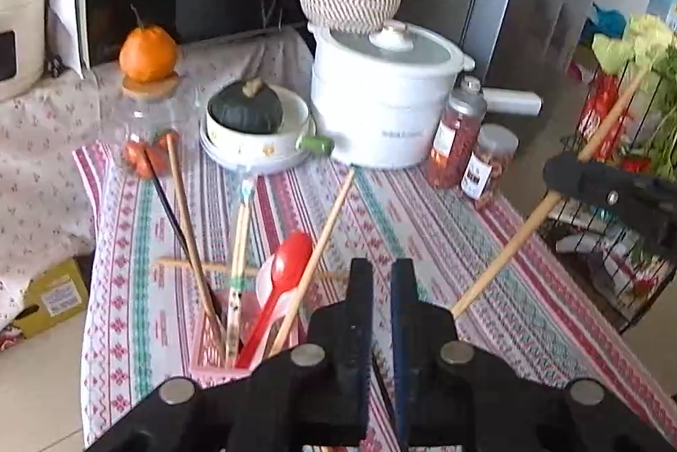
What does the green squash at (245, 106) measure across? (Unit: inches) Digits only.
4.0
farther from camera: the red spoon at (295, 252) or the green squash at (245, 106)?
green squash
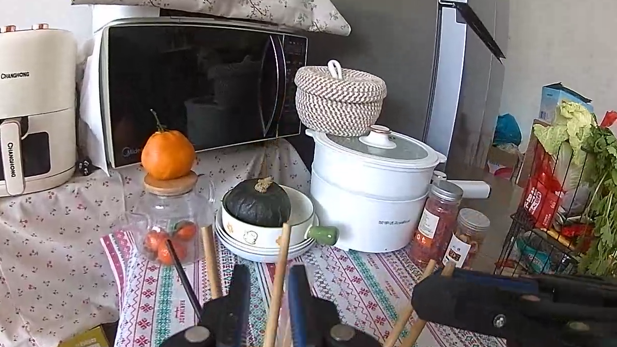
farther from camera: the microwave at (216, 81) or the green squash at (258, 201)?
microwave
